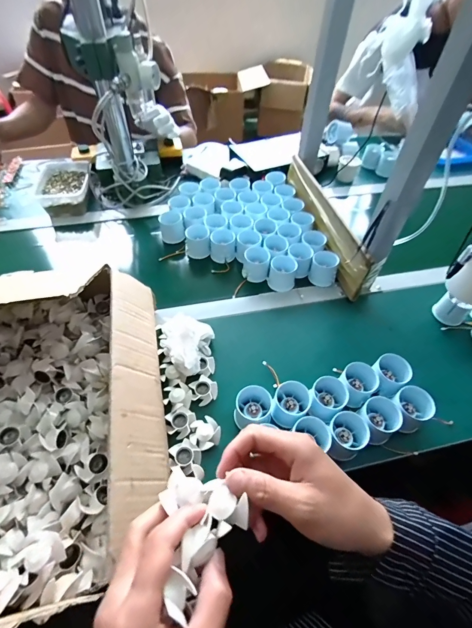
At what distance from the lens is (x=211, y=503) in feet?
0.861

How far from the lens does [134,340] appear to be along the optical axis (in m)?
0.458

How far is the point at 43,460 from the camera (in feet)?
1.301

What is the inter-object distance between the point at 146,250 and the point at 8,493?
69.2 centimetres

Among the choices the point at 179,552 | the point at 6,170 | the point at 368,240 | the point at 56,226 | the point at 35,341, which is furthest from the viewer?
the point at 6,170

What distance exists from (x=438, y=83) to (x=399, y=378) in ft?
1.341

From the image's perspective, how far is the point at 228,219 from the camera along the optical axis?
726 millimetres

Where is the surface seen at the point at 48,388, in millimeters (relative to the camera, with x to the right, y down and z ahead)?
(-271, 108, 464)

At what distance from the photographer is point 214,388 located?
0.503m

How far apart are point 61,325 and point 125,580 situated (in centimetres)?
38.4

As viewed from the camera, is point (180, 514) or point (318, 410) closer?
point (180, 514)

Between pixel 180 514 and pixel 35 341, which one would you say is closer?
pixel 180 514

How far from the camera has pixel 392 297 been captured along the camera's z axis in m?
0.649

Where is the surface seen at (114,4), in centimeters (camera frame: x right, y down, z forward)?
(-25.6, -65.0, 67.5)

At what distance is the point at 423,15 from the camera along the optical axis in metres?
0.473

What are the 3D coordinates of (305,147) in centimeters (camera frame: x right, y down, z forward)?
(16.4, -39.5, 76.2)

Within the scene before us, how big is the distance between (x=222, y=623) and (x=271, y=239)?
0.617 meters

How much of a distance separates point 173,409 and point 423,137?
0.513 m

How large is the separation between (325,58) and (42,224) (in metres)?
0.727

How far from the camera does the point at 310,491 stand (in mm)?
253

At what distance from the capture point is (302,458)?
26.6 cm

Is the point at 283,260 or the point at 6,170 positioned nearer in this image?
the point at 283,260

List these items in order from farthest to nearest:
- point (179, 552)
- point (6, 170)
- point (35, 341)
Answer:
point (6, 170), point (35, 341), point (179, 552)
